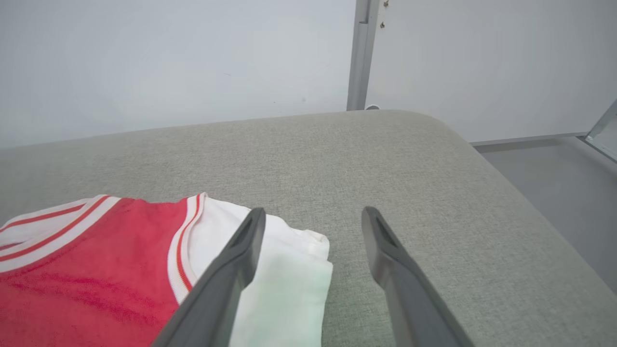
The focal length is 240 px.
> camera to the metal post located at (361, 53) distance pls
The camera is 532 mm from the metal post located at (361, 53).
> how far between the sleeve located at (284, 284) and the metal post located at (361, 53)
Close to 524 mm.
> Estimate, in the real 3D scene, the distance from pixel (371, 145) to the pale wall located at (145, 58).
Just about 427 mm.
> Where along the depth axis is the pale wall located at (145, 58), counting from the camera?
It's roughly 419 mm from the lens.
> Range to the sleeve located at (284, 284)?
It's 159 mm away.
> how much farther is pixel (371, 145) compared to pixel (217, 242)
Roughly 133 mm farther from the camera.
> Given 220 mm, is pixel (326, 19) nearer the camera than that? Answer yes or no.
no
